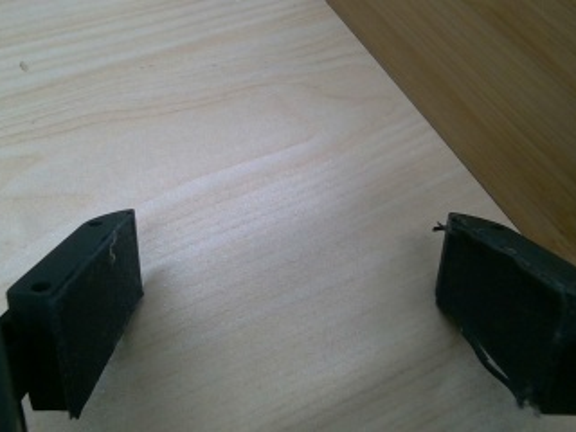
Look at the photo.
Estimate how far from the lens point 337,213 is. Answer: 4.5 inches
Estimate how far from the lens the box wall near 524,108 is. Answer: 3.9 inches
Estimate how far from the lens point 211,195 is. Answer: 4.5 inches
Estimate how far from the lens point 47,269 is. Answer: 2.5 inches
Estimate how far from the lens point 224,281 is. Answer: 4.0 inches
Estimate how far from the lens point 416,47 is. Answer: 4.9 inches
